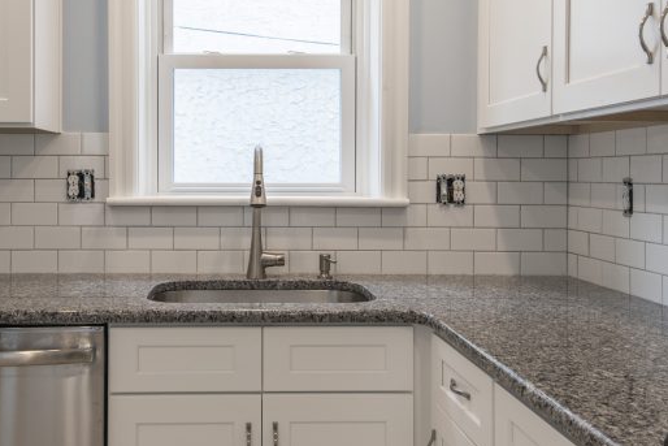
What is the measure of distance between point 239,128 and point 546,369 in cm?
154

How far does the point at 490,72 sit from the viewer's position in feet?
7.66

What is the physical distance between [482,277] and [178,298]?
102cm

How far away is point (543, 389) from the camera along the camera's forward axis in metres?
1.20

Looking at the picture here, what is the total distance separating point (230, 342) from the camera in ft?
5.97

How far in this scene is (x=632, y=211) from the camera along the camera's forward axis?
2121mm

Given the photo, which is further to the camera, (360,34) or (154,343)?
(360,34)

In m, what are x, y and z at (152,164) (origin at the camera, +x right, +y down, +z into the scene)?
(-0.66, -0.21, 2.47)

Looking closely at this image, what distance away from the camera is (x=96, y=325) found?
1762 mm

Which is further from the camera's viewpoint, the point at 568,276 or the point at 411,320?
the point at 568,276

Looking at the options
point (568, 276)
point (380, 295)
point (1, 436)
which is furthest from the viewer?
point (568, 276)

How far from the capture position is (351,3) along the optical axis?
8.42 ft

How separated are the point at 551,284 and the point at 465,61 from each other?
0.81 meters

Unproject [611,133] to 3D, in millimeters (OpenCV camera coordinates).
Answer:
(838, -281, 2225)

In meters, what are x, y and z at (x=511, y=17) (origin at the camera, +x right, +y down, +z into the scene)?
(0.53, -0.62, 2.13)

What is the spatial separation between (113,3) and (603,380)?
185 centimetres

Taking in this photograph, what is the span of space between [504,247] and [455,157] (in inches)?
13.9

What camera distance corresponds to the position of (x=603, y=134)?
89.6 inches

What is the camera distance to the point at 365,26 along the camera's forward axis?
8.33 feet

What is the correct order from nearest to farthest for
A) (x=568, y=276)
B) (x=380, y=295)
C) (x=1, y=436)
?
(x=1, y=436) → (x=380, y=295) → (x=568, y=276)

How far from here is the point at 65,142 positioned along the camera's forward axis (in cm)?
230

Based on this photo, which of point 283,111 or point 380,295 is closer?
point 380,295

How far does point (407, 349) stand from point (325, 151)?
36.9 inches
